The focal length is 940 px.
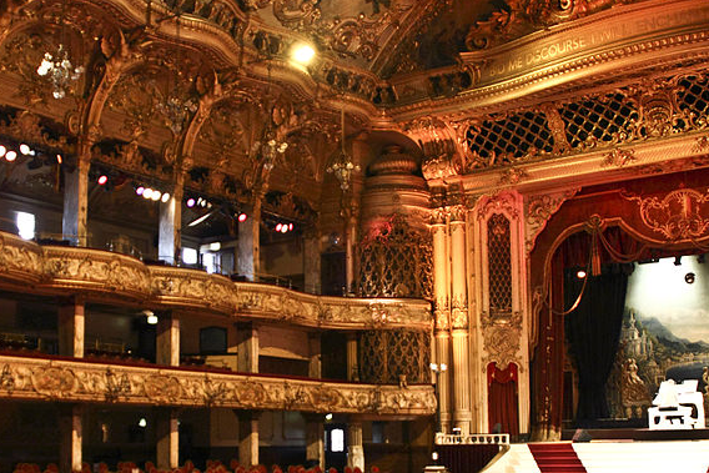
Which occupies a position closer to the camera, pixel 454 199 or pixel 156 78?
pixel 156 78

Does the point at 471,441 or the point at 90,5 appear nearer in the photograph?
the point at 90,5

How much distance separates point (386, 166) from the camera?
27350mm

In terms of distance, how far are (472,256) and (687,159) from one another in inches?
239

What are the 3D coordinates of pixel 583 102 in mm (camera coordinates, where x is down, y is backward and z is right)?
(-3354, -24428, 5791)

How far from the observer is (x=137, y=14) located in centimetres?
1963

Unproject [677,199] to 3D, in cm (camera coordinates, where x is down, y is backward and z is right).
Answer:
(-92, -2422, 813)

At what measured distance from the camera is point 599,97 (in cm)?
2408

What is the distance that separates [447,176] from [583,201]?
3723 mm

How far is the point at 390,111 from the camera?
26097 millimetres

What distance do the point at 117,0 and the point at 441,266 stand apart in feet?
38.1

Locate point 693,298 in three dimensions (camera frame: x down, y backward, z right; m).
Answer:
(1.83, -27.64, 9.83)

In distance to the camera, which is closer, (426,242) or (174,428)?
(174,428)

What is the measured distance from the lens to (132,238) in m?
28.3

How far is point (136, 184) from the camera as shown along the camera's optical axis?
23.0m

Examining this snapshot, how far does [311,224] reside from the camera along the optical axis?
2784 cm

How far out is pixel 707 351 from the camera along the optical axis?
27.1m

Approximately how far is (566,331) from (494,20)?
9011 mm

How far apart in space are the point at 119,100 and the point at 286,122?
481 cm

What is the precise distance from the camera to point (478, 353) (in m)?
25.7

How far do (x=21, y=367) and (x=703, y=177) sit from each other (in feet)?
55.1
